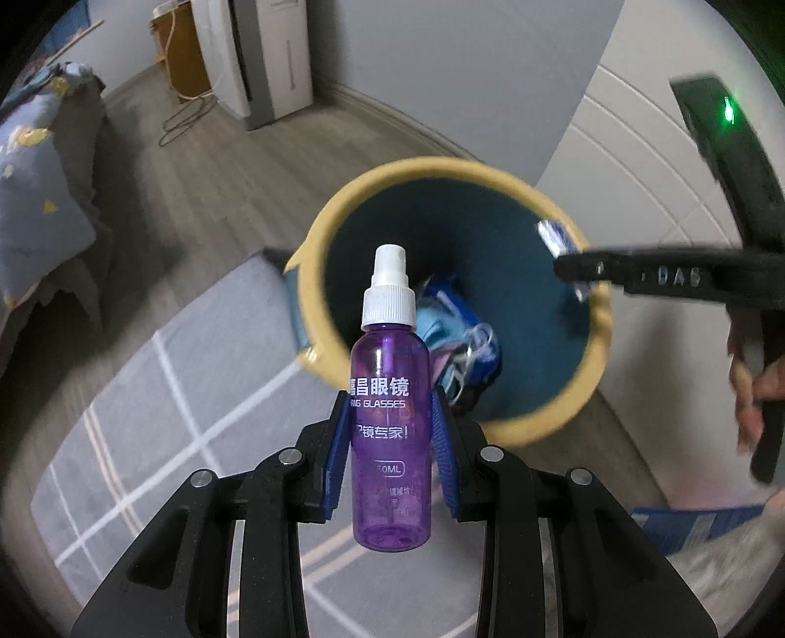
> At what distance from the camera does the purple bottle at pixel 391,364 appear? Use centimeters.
Approx. 10.7 centimeters
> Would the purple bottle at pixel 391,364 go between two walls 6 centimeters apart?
Yes
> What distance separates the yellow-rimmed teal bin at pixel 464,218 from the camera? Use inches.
Approx. 12.4 inches
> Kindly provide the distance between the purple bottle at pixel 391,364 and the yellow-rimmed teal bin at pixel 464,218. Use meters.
Approx. 0.260 meters
